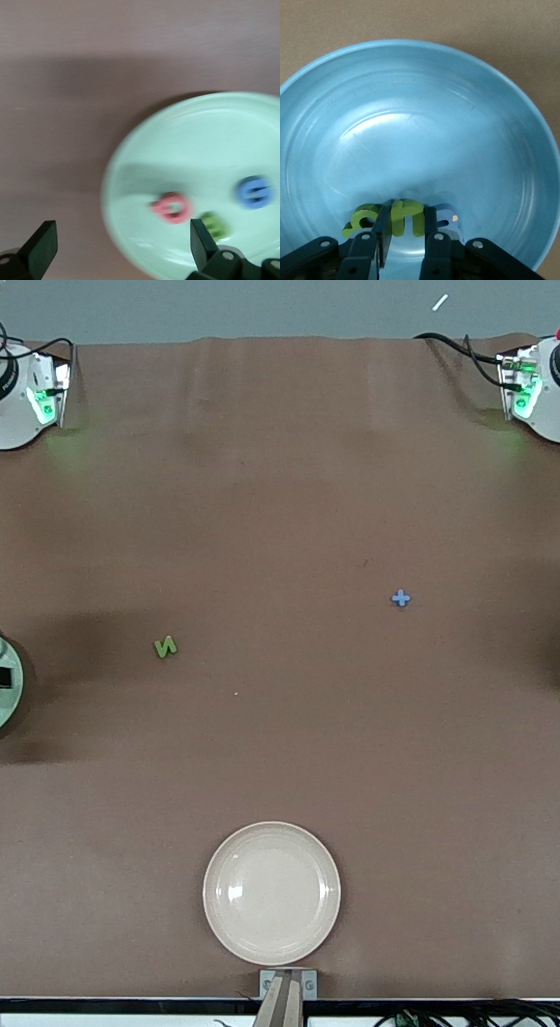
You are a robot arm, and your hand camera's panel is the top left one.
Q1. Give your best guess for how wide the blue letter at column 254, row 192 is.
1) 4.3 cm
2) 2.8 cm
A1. 2)

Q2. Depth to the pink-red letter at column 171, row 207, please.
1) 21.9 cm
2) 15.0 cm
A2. 1)

